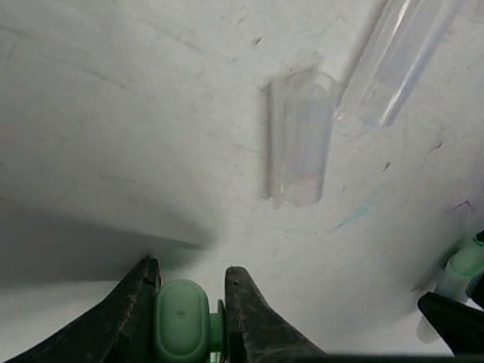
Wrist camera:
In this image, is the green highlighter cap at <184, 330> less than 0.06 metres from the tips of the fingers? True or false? true
